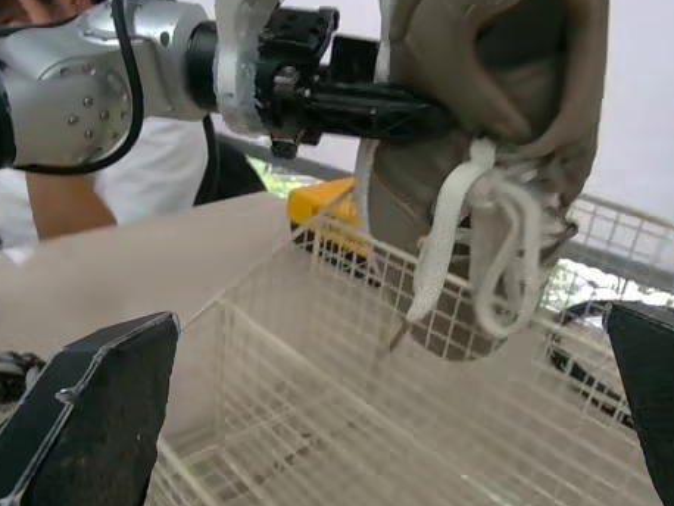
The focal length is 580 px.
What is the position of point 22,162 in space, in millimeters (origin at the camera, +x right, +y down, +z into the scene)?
(-149, -43, 274)

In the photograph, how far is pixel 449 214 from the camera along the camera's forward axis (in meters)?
0.232

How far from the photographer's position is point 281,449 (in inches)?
15.49

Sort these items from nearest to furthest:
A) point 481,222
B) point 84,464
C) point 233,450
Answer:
point 84,464 < point 481,222 < point 233,450

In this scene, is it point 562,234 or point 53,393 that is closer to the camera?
point 53,393

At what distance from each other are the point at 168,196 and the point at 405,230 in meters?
0.606

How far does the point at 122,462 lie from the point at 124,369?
0.012m

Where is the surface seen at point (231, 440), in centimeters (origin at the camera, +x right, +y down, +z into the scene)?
(-7.4, 13.1, 39.9)

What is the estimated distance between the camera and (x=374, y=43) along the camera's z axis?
0.946 feet

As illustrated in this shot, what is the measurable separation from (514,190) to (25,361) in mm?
325

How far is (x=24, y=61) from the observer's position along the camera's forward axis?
269mm

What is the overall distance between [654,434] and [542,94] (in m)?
0.171

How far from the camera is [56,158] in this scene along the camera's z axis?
28.6 cm

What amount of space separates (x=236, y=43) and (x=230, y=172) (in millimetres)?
624

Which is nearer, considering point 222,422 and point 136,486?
point 136,486

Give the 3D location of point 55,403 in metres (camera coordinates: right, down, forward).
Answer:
(-0.033, 0.017, 0.066)

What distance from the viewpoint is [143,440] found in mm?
85

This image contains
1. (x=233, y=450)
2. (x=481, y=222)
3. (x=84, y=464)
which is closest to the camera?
(x=84, y=464)

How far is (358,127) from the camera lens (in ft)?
0.886

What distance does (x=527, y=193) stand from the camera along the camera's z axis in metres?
0.235

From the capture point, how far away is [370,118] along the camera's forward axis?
0.264 meters

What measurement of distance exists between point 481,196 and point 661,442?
161 mm

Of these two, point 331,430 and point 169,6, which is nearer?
point 169,6
